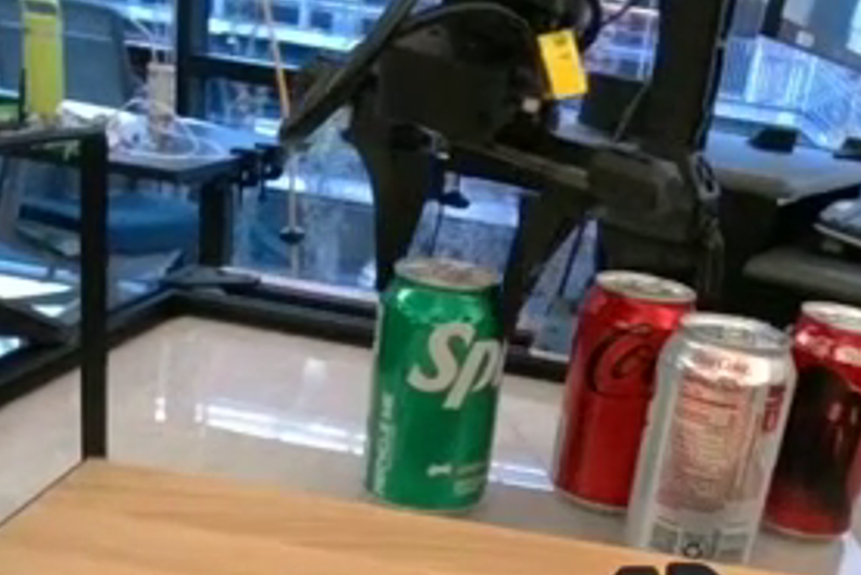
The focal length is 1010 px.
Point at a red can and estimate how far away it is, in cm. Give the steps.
Position in the image: (635, 303)
Edge pixels: (574, 498), (648, 273)
Size in the image = √((648 − 574)² + (498 − 273)²) = 237 px
True size ≈ 13.1 cm
Distance = focal length × true size / size in the image = 1010 × 13.1 / 237 = 55.8 cm
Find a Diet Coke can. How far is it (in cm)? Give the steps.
Position in the image: (725, 362)
Edge pixels: (646, 423), (774, 450)
Size in the image = √((774 − 646)² + (450 − 423)²) = 131 px
True size ≈ 6.2 cm
Distance = focal length × true size / size in the image = 1010 × 6.2 / 131 = 47.8 cm
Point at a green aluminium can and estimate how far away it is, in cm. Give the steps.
Position in the image: (436, 396)
Edge pixels: (373, 378), (499, 390)
Size in the image = √((499 − 373)² + (390 − 378)²) = 127 px
True size ≈ 6.3 cm
Distance = focal length × true size / size in the image = 1010 × 6.3 / 127 = 50.1 cm
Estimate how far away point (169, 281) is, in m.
0.826
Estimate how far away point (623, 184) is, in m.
0.461
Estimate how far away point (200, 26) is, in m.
3.209
